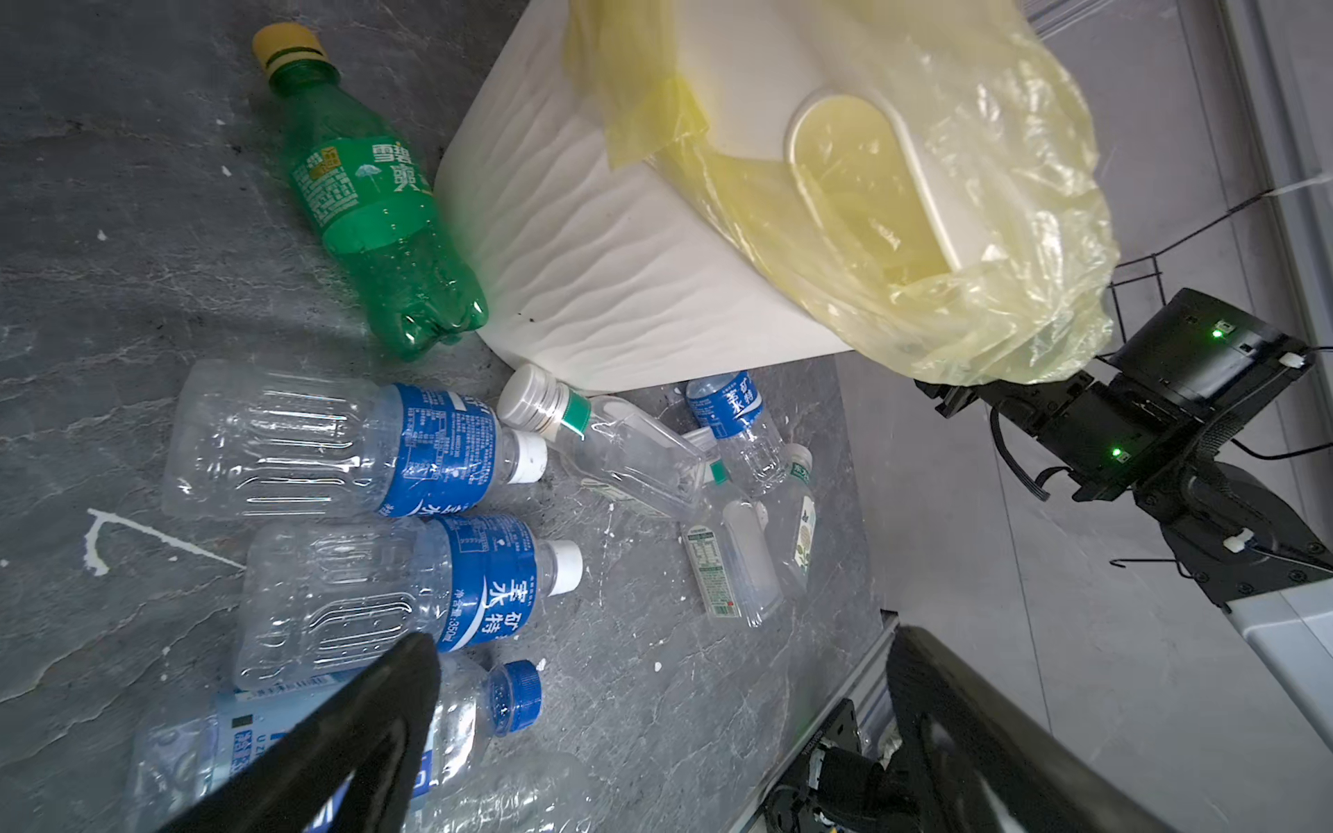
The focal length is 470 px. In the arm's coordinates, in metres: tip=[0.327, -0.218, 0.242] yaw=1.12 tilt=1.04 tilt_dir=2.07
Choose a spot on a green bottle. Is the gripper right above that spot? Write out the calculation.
Green bottle: pixel (375, 209)
Spot straight below the gripper: (395, 606)
Offset right in the picture ≈ -0.038 m
Offset up in the picture ≈ 0.173 m
Picture right, in the arm's axes = (cos(yaw), sin(yaw)) = (cos(1.12), sin(1.12)) = (0.436, 0.900)
Picture up, in the arm's axes = (-sin(yaw), cos(yaw)) = (-0.900, 0.436)
Move = offset right × picture right + offset up × picture up = -0.038 × (0.436, 0.900) + 0.173 × (-0.900, 0.436) = (-0.172, 0.041) m
Goal = tip + move = (0.327, -0.218) + (-0.172, 0.041) = (0.155, -0.177) m
Distance to move = √((-0.172)² + 0.041²) = 0.177 m
Lined up (within 0.02 m)? 0.177 ≥ 0.02, so no
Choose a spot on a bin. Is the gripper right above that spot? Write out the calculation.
Bin: pixel (613, 252)
Spot straight below the gripper: (395, 606)
Offset right in the picture ≈ 0.036 m
Offset up in the picture ≈ 0.139 m
Picture right, in the arm's axes = (cos(yaw), sin(yaw)) = (cos(1.12), sin(1.12)) = (0.436, 0.900)
Picture up, in the arm's axes = (-sin(yaw), cos(yaw)) = (-0.900, 0.436)
Move = offset right × picture right + offset up × picture up = 0.036 × (0.436, 0.900) + 0.139 × (-0.900, 0.436) = (-0.109, 0.093) m
Goal = tip + move = (0.327, -0.218) + (-0.109, 0.093) = (0.218, -0.125) m
Distance to move = √((-0.109)² + 0.093²) = 0.143 m
Lined up (within 0.02 m)? 0.143 ≥ 0.02, so no
